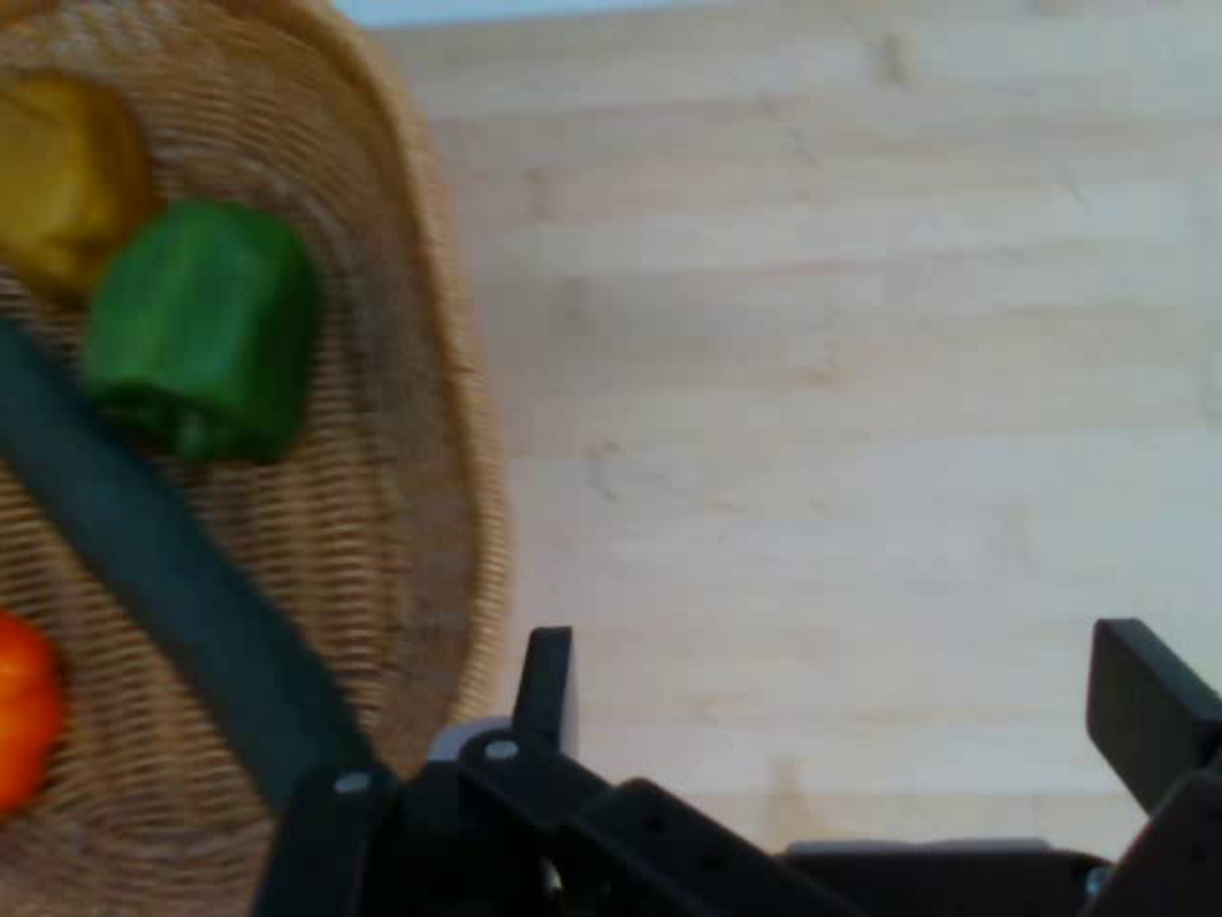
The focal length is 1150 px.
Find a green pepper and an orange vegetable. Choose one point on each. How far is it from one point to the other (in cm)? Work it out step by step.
Green pepper: pixel (205, 316), depth ≈ 37.5 cm
Orange vegetable: pixel (31, 698), depth ≈ 37.3 cm
Difference across the image ≈ 13.4 cm
Depth difference = 37.5 - 37.3 = 0.2 cm
Total distance = √(difference across the image² + depth difference²) = √(13.4² + 0.2²) = 13.4 cm
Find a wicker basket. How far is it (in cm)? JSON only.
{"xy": [371, 533], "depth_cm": 41.5}
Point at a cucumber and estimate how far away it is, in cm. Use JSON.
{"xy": [264, 686], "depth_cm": 34.0}
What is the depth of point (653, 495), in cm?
41.1
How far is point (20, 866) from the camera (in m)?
0.389
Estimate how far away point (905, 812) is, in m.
0.370
